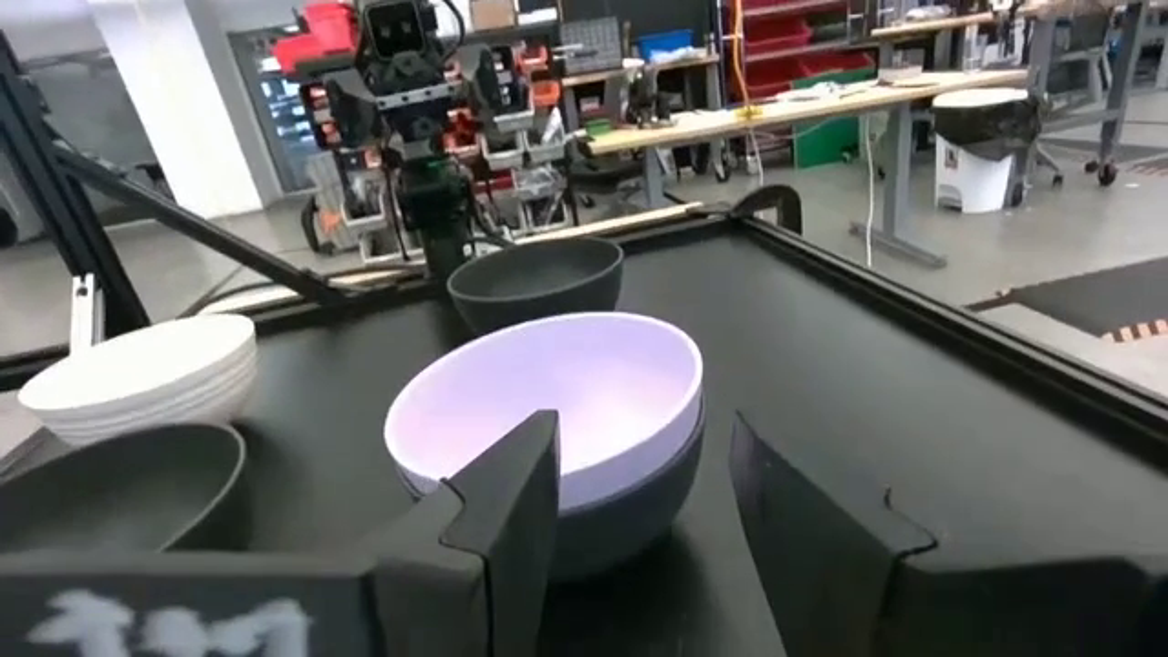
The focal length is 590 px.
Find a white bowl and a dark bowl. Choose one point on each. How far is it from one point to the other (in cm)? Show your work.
White bowl: at (597, 365), depth ≈ 33.3 cm
Dark bowl: at (139, 493), depth ≈ 33.6 cm
Offset in the image plane ≈ 27.3 cm
Depth offset = 33.6 - 33.3 = 0.3 cm
Distance = √(offset in the image plane² + depth offset²) = √(27.3² + 0.3²) = 27.3 cm
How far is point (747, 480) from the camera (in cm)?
9.5
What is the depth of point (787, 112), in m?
2.434
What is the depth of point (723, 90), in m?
3.711
